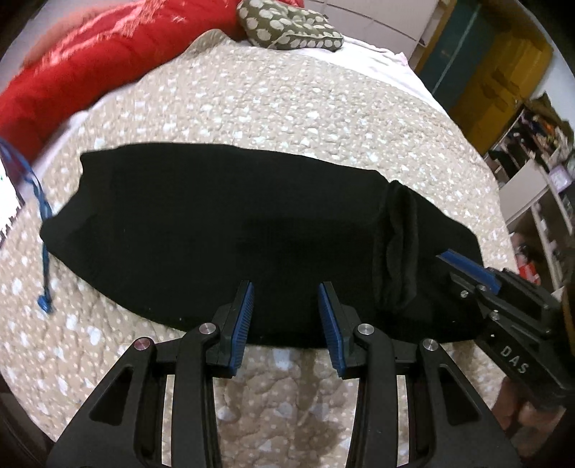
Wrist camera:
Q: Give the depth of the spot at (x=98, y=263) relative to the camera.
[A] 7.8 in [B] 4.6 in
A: [B] 4.6 in
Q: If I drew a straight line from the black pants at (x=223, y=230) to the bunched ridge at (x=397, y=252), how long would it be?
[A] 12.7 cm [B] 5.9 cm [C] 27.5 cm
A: [A] 12.7 cm
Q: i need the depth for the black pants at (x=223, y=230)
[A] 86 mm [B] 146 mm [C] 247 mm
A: [B] 146 mm
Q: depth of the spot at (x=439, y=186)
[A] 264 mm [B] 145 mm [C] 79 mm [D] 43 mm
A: [A] 264 mm
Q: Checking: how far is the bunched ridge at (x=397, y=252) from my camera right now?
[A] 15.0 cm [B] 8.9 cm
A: [A] 15.0 cm
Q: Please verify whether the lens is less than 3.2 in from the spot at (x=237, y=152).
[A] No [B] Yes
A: [A] No
